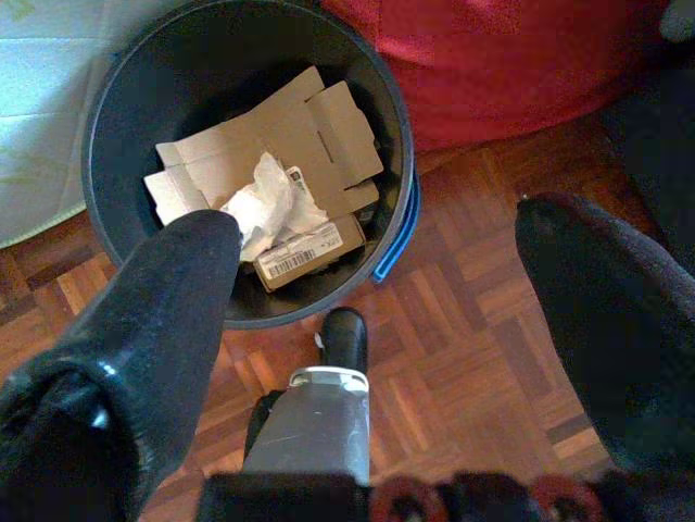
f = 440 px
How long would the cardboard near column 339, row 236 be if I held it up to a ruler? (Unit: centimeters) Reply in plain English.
12.4 centimetres.
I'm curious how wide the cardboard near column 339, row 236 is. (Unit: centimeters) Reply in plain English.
Roughly 4.1 centimetres.
